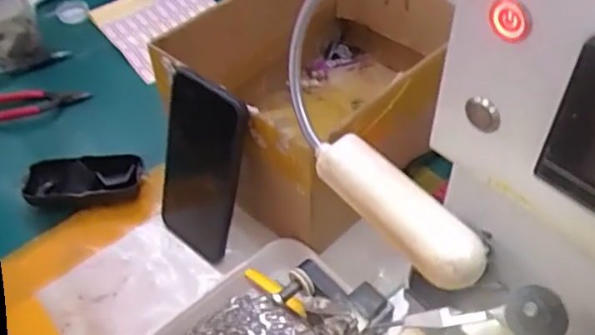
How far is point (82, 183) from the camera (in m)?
0.57
